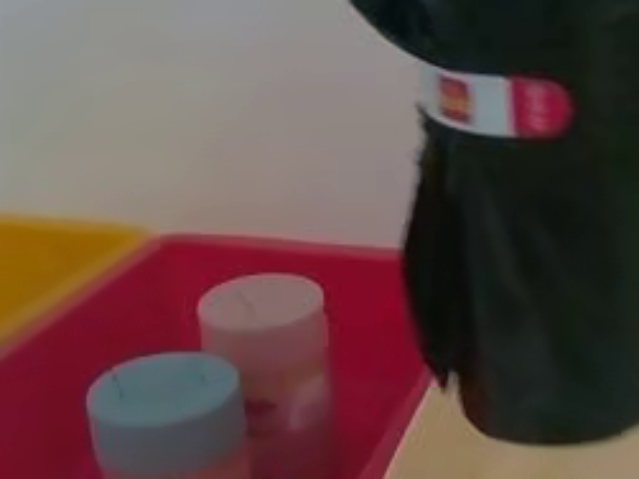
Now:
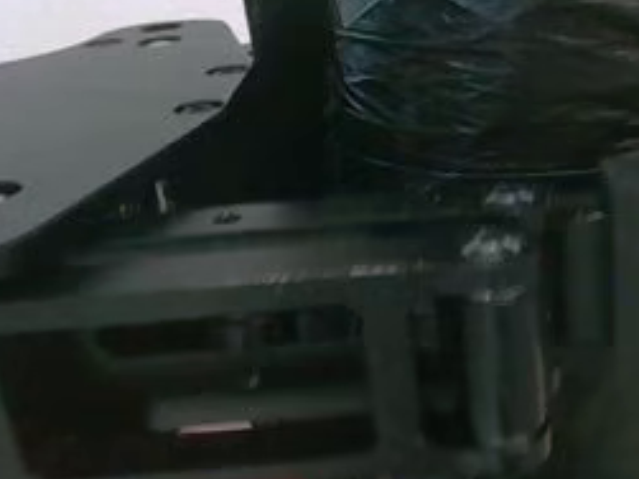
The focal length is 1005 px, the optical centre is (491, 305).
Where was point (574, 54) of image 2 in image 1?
moved
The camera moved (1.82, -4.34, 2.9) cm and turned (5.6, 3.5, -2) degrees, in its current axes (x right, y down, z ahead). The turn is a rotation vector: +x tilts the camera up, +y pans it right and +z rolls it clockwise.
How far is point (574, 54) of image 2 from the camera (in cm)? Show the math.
In image 1: it moved, so can't triangulate
Depth ≈ 9.0 cm
